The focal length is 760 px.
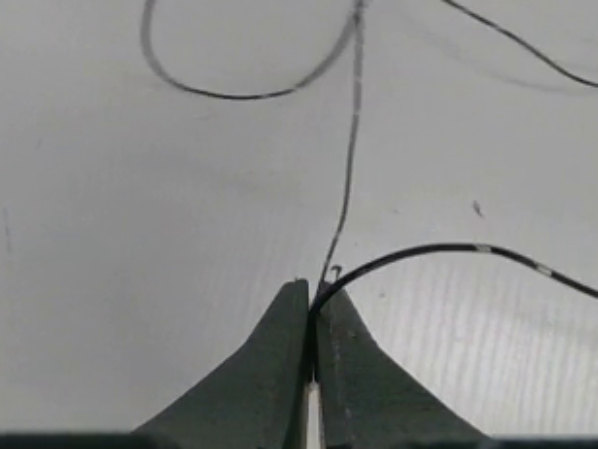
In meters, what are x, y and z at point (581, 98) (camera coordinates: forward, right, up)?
(0.304, 0.113, 0.051)

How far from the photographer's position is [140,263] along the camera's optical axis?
0.295 metres

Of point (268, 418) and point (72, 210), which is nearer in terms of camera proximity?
point (268, 418)

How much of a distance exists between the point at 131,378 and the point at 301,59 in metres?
0.141

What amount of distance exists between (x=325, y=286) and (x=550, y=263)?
0.298ft

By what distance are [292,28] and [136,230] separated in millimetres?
101

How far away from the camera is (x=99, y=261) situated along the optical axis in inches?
11.60

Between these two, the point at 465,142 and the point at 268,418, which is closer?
the point at 268,418

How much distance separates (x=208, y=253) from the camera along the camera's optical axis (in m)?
0.296

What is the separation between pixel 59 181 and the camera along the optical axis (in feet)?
0.970

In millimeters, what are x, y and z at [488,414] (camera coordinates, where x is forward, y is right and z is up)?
(297, 73, -75)

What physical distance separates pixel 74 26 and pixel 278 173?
0.326 ft

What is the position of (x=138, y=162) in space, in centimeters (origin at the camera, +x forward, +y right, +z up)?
(29.7, -6.5, 2.4)

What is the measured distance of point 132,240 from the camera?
11.63 inches

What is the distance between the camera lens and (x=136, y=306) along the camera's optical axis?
0.966 feet

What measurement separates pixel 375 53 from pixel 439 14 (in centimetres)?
3.1

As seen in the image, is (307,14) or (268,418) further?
(307,14)

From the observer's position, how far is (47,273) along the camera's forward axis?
294 millimetres

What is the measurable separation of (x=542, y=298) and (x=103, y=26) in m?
0.205

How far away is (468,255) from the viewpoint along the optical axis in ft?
0.982

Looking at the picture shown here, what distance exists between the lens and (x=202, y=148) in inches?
11.73
